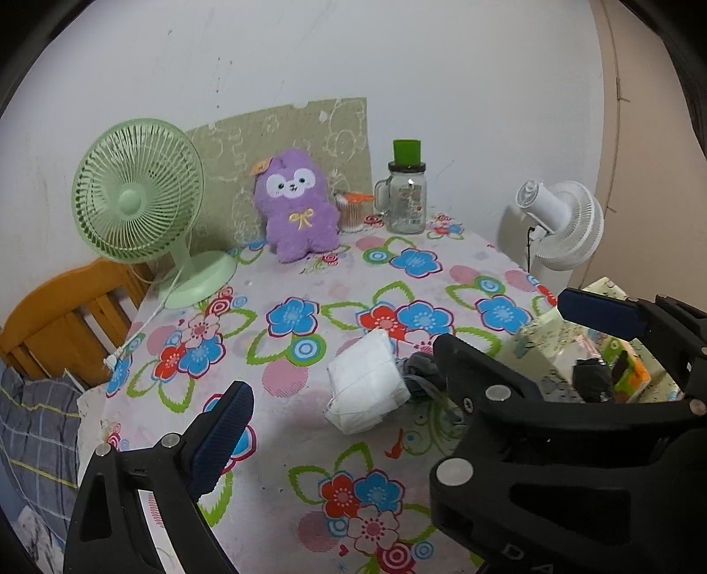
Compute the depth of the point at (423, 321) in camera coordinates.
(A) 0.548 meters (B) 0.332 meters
(B)

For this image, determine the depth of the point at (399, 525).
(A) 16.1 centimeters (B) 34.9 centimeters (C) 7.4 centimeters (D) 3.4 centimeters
(A)

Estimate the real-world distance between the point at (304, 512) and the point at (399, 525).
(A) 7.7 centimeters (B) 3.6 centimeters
(A)

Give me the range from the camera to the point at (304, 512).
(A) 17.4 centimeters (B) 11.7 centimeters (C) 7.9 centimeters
(A)

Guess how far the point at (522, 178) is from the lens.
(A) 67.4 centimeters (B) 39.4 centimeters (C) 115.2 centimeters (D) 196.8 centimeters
(A)

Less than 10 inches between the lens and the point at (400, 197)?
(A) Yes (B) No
(B)

